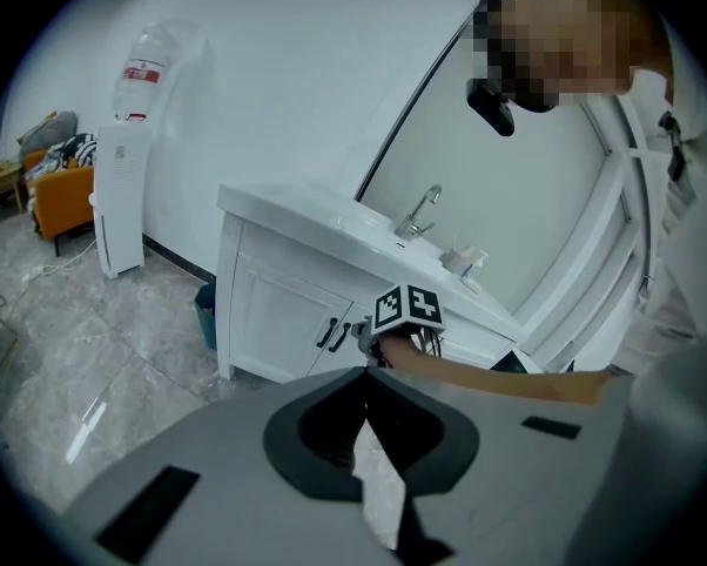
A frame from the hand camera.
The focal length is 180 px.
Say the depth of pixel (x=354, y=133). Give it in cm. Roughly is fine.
60 centimetres

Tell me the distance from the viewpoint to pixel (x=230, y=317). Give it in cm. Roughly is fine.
46 centimetres

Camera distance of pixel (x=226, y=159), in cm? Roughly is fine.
65 centimetres

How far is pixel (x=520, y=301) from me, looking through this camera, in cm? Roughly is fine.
114 centimetres

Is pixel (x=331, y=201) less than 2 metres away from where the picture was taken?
yes

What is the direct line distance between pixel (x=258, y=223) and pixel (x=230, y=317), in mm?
323 millimetres

